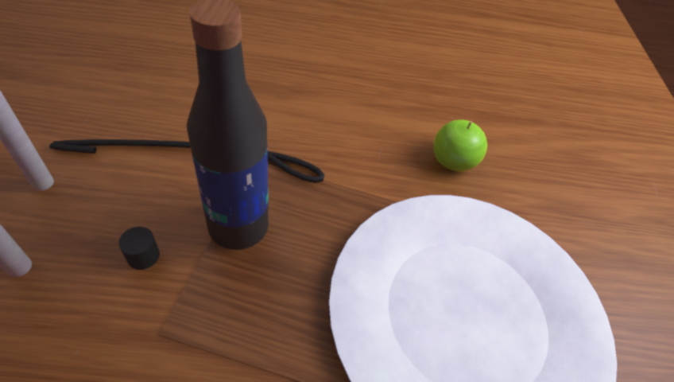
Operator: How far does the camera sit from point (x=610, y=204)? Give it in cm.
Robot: 52.9 centimetres
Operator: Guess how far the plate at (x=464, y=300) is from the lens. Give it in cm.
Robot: 42.6 centimetres
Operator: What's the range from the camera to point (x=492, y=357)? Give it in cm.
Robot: 39.5 centimetres
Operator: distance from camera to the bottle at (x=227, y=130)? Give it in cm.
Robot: 32.0 centimetres
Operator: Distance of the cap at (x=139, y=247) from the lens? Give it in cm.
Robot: 39.8 centimetres
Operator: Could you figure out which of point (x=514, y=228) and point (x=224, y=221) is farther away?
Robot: point (x=514, y=228)
